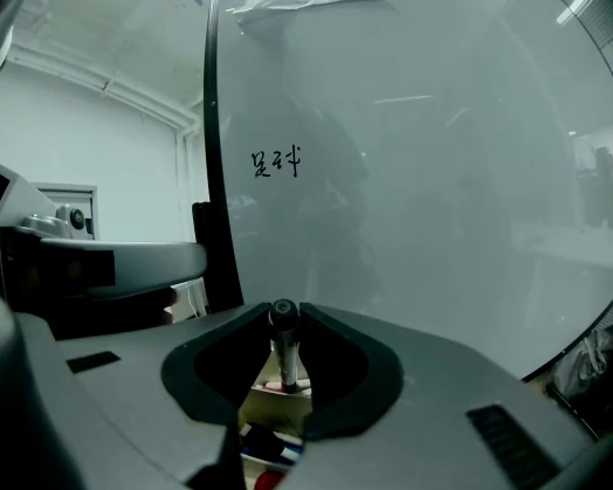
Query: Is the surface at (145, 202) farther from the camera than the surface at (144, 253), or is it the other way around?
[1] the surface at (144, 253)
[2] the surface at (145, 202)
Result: [2] the surface at (145, 202)
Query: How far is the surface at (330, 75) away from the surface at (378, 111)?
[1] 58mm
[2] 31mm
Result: [1] 58mm
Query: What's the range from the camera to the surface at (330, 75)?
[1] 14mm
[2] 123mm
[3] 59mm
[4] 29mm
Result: [2] 123mm
